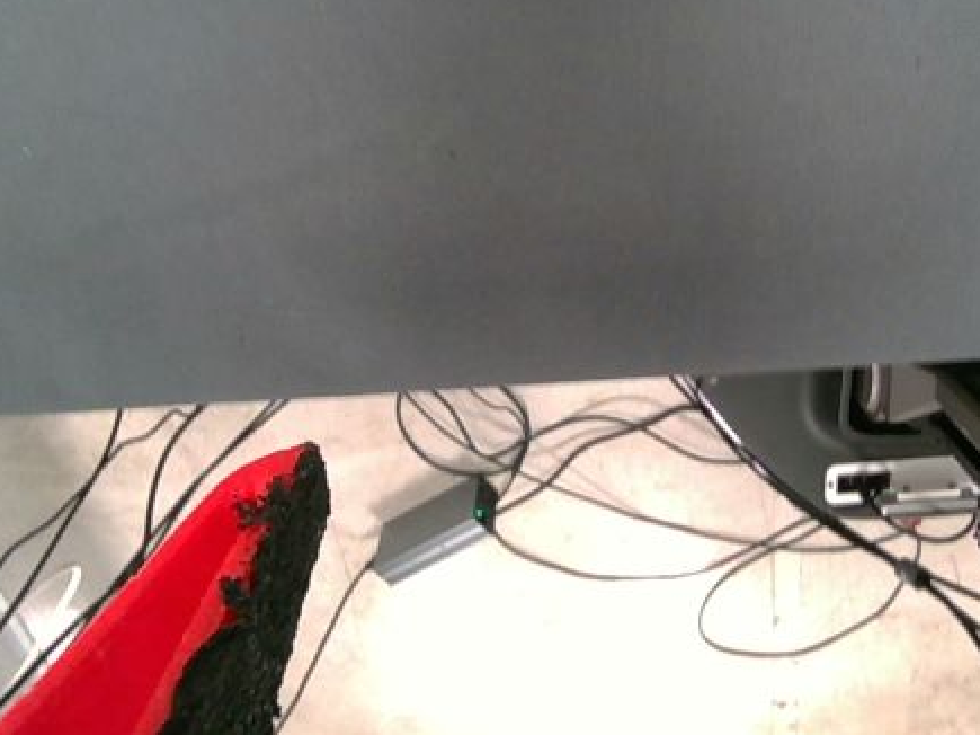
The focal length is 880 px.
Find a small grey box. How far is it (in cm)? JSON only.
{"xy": [438, 530], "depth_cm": 137.1}
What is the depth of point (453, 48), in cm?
17.7
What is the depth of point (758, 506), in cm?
141.3
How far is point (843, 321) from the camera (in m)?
0.211
